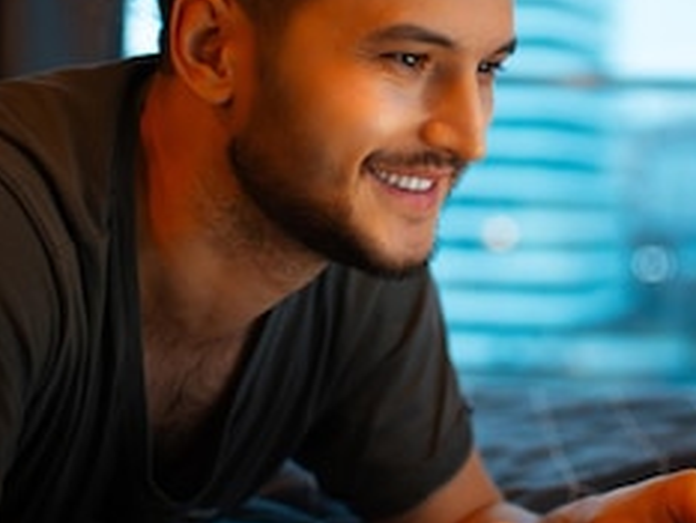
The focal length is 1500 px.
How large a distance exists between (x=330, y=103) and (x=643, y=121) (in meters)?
2.64

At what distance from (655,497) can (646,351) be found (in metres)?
2.77

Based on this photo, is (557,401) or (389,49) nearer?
(389,49)

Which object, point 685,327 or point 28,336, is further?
point 685,327

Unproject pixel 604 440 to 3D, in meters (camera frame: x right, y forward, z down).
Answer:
(0.31, 1.80, 0.22)

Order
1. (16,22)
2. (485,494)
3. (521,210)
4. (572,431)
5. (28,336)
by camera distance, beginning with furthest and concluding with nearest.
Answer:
(521,210) > (16,22) > (572,431) > (485,494) > (28,336)

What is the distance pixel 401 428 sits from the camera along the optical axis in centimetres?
139

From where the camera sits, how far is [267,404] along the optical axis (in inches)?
53.1

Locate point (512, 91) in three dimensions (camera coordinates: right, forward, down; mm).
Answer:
(385, 3485, -399)

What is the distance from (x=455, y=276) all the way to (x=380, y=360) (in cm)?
226

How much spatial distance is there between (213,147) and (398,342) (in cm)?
31

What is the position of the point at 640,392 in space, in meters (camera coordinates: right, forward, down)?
(0.41, 2.08, 0.18)

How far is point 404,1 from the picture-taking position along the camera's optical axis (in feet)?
3.54

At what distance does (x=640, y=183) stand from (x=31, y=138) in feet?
8.99

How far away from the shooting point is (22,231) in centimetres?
105

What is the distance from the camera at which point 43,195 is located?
1092 millimetres

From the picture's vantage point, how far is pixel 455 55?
3.57ft

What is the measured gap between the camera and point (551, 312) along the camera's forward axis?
3653mm

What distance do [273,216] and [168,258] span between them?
105 mm

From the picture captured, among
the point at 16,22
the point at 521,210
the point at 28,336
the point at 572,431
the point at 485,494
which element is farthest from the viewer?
the point at 521,210

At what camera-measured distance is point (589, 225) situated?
3665 millimetres

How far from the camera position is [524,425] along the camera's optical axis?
196cm

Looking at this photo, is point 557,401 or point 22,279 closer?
point 22,279
